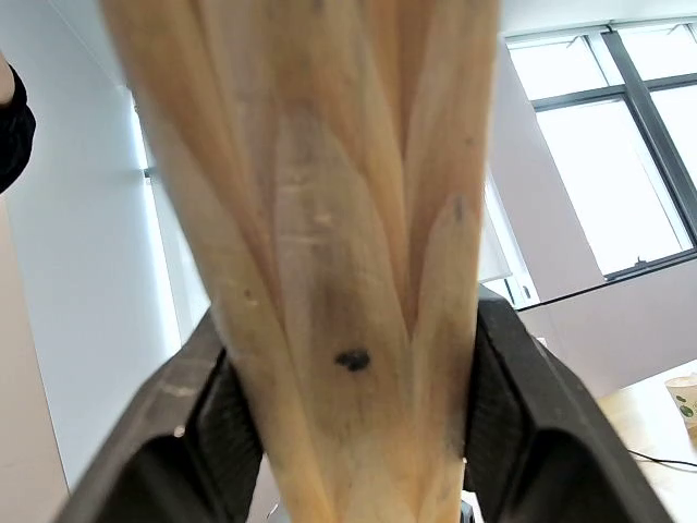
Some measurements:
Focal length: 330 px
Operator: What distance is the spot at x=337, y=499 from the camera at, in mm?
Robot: 76 mm.
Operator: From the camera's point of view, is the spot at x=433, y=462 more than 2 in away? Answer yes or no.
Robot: Yes.
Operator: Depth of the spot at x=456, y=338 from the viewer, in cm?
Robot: 6.3 cm.
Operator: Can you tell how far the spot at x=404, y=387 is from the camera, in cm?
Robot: 6.4 cm.
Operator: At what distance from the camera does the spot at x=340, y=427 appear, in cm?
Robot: 6.7 cm.
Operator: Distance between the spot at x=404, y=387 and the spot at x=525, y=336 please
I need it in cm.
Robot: 2.5 cm.
